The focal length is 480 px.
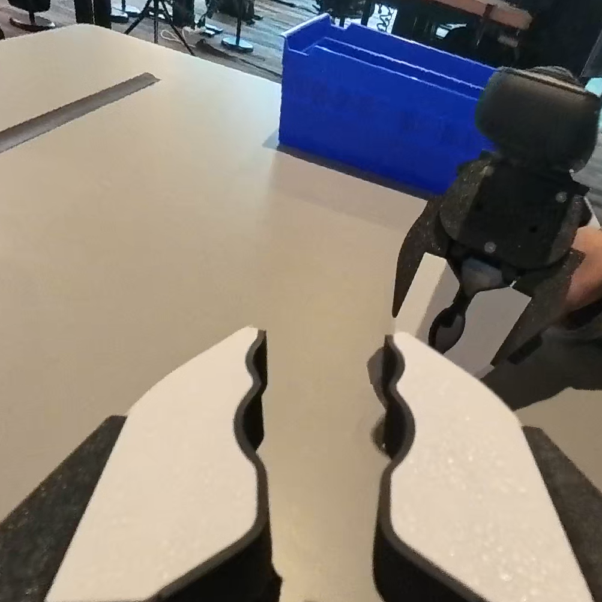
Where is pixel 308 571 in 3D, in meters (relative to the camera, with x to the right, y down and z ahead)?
(0.004, 0.116, 0.191)

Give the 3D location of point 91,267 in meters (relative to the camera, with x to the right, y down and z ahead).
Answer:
(-0.135, -0.017, 0.331)

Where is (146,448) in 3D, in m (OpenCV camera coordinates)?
(-0.027, 0.027, 0.084)

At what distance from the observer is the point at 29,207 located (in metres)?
0.373

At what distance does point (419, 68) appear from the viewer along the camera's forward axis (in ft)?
2.234

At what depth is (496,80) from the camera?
19.3cm

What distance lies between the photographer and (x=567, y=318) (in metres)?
0.371

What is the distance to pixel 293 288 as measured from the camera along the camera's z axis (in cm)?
35.8

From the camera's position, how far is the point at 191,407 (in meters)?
0.094

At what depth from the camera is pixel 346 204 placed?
1.614 feet

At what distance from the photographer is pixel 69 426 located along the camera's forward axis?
22.9 cm

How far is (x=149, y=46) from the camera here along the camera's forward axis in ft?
2.524
